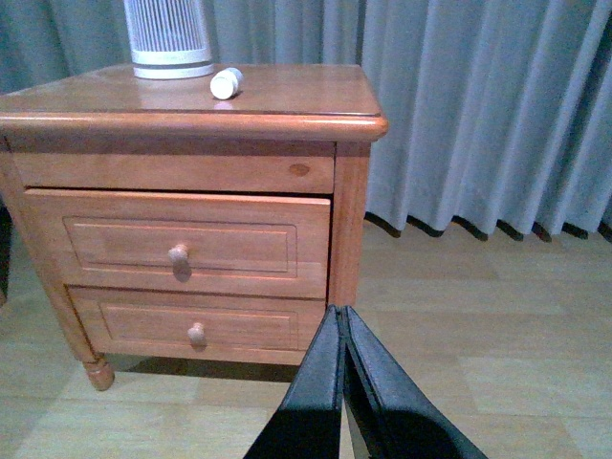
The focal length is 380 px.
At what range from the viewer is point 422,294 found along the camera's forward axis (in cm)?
92.9

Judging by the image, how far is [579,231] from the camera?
116.1 centimetres

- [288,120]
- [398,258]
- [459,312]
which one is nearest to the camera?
[288,120]

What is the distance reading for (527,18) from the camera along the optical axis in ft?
2.774

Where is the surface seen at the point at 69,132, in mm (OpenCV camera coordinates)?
(-263, -113, 419)

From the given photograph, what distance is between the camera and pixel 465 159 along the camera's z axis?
1019 mm

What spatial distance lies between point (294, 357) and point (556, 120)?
871 mm

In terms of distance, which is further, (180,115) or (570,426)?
(570,426)

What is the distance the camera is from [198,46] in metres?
0.601

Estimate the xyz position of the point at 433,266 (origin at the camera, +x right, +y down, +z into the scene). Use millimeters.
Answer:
(342, 87, 1021)

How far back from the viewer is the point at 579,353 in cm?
77.2

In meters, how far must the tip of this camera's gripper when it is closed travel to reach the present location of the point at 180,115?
0.367

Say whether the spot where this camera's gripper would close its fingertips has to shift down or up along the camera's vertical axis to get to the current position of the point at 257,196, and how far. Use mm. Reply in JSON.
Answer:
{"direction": "up", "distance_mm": 67}

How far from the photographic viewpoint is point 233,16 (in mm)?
868

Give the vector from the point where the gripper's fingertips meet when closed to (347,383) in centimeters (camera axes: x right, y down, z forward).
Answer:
(0.1, 1.1, -1.7)

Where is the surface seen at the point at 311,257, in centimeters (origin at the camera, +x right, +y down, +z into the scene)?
(0.6, 3.0, 49.0)

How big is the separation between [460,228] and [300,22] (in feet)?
2.461

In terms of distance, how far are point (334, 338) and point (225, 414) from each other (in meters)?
0.664

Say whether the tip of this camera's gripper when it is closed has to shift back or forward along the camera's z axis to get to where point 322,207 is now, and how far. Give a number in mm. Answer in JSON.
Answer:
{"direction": "forward", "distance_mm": 349}

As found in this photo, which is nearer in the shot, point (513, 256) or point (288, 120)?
point (288, 120)

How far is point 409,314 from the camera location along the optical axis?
0.873 m

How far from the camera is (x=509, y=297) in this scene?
0.915m

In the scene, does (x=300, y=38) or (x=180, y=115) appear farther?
(x=300, y=38)

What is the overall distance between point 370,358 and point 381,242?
3.490 feet

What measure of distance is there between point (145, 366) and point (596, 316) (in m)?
0.985

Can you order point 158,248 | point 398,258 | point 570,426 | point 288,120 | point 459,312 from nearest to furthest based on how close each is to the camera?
point 288,120 < point 158,248 < point 570,426 < point 459,312 < point 398,258

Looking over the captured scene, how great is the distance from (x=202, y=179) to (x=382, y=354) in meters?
0.406
